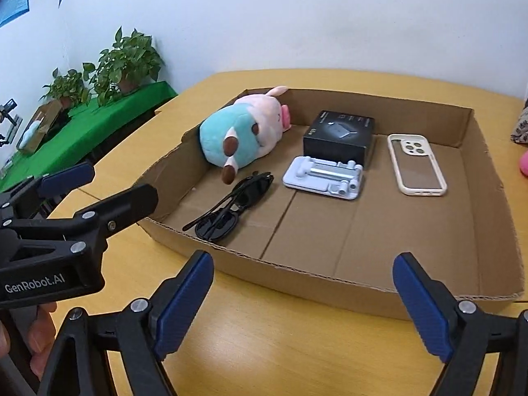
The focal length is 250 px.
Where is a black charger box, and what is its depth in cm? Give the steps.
Location: (337, 136)
Endpoints: (306, 131), (371, 142)
Size in the image = √((371 − 306)² + (142 − 131)²) = 66 px
Actual size ≈ 10.5 cm
Depth = focal length × actual size ÷ size in the image = 250 × 10.5 ÷ 66 = 39.8 cm
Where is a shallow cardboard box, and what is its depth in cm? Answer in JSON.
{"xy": [309, 246], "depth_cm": 29.0}
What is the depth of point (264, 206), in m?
0.345
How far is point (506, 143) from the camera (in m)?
0.437
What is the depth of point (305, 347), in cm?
20.3
